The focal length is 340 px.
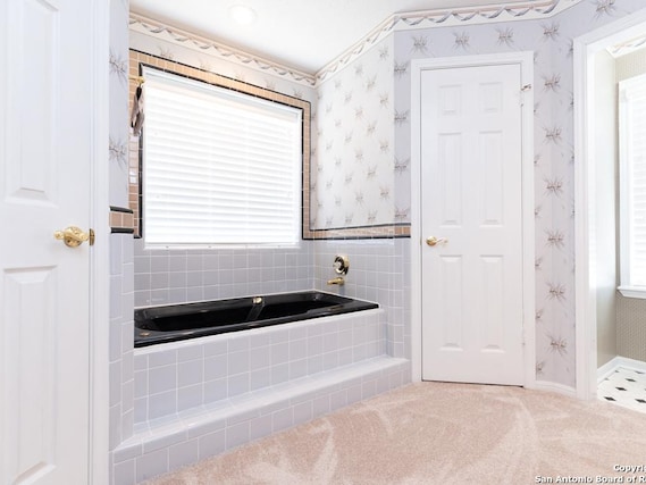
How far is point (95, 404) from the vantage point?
1.19 metres

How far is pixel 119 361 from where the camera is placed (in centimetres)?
128

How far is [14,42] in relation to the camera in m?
0.97

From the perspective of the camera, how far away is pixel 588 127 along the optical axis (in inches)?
74.7

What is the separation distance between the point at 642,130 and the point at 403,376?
2.40 metres

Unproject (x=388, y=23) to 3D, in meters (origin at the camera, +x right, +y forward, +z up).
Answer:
(0.44, 2.30, 1.46)

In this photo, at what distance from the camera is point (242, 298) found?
2.55 meters

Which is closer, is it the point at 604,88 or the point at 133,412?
the point at 133,412

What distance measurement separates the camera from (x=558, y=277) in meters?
2.02

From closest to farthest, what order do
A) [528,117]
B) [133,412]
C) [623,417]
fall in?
[133,412] → [623,417] → [528,117]

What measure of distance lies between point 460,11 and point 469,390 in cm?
234

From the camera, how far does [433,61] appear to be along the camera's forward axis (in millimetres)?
2198

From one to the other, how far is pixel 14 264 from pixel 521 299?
238 centimetres

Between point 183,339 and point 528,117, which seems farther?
point 528,117

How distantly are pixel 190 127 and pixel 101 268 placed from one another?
61.6 inches

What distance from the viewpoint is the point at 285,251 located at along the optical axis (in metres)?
2.91

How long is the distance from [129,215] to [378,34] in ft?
6.68

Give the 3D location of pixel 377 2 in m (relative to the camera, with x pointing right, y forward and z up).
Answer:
(0.34, 2.13, 1.48)

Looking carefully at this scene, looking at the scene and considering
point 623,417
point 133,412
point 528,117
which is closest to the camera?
point 133,412

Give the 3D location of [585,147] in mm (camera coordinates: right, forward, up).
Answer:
(1451, 1900, 528)

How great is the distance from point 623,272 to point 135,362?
3.14 metres

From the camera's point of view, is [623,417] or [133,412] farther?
[623,417]

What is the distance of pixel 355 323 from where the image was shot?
83.8 inches
